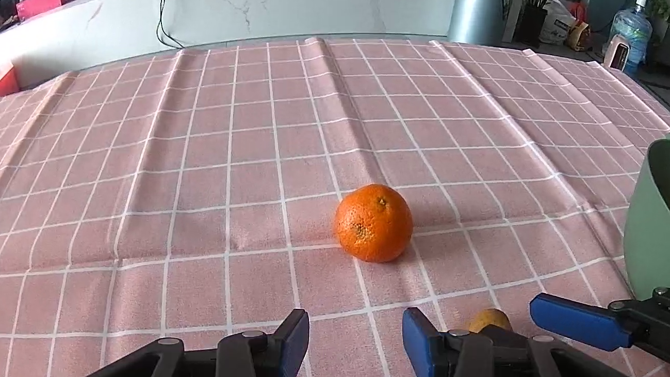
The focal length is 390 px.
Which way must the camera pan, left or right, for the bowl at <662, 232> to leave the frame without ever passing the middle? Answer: left
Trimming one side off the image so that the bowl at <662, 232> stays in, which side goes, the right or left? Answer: left
